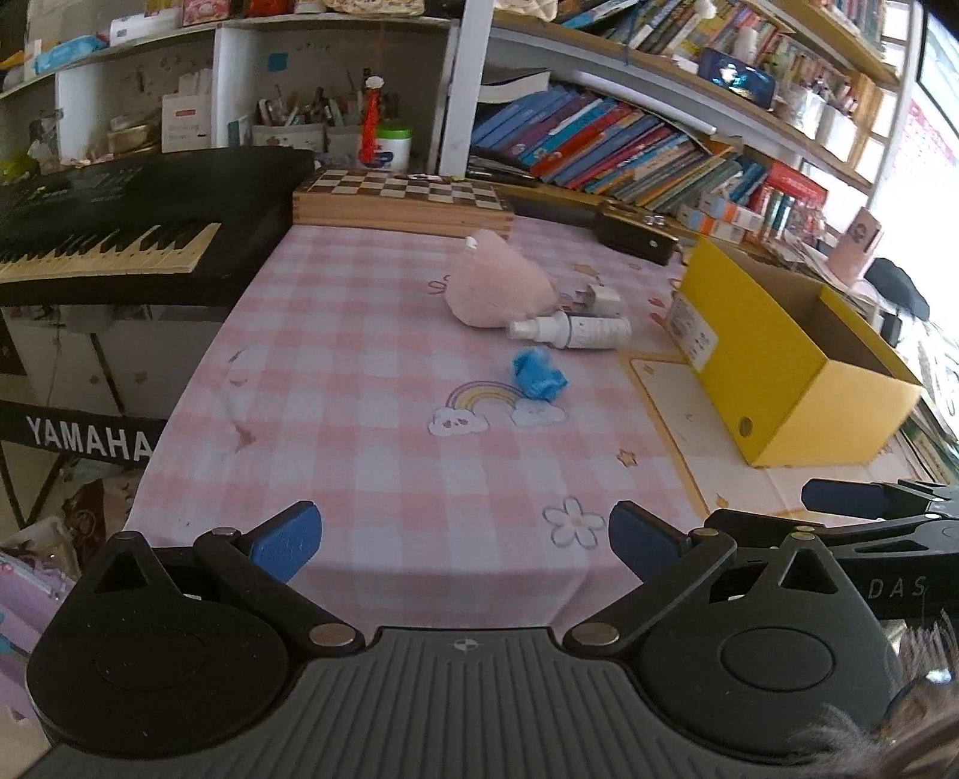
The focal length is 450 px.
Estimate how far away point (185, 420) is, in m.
0.263
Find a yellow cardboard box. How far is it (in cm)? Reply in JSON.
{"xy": [804, 385], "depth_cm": 26.5}
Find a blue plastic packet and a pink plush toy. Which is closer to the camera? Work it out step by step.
Blue plastic packet: at (537, 380), depth ~ 32.8 cm
Pink plush toy: at (494, 287), depth ~ 36.5 cm
Depths: 32.8 < 36.5
Closer to the camera: blue plastic packet
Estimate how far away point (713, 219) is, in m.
0.718
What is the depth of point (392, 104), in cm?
73.2
